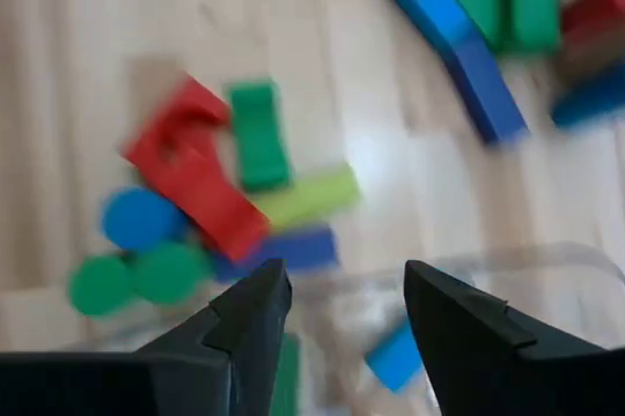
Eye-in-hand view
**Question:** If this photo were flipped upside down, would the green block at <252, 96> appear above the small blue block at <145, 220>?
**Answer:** no

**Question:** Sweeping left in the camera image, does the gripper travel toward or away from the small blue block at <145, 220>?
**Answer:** toward

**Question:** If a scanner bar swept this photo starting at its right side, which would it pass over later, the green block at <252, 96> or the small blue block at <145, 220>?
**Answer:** the small blue block

